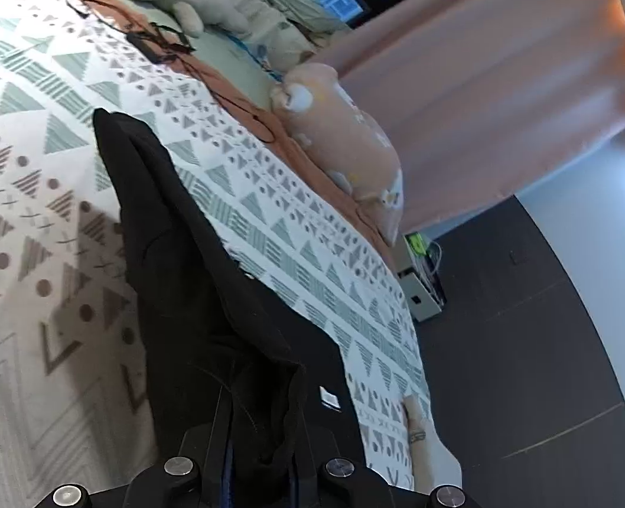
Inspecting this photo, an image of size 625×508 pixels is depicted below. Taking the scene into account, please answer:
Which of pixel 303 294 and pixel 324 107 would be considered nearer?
pixel 303 294

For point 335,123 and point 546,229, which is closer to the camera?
point 335,123

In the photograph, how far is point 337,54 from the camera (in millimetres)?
1413

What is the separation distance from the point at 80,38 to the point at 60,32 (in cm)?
4.0

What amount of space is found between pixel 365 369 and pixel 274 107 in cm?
78.9

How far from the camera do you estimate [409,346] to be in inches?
37.19

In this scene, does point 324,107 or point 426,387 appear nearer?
point 426,387

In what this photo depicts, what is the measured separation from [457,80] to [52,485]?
73.84 inches

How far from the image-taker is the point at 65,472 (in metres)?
0.175

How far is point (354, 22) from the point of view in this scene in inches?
82.09

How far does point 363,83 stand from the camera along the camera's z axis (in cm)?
150.5

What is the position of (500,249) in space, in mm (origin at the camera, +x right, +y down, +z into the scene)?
(1103, -57, 1925)

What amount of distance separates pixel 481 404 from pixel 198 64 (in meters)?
1.756

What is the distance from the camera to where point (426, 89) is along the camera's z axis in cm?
152.8

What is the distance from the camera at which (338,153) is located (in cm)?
110.4

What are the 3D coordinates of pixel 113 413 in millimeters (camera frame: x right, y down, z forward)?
(-156, 124, 235)

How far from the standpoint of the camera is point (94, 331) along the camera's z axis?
0.262 meters
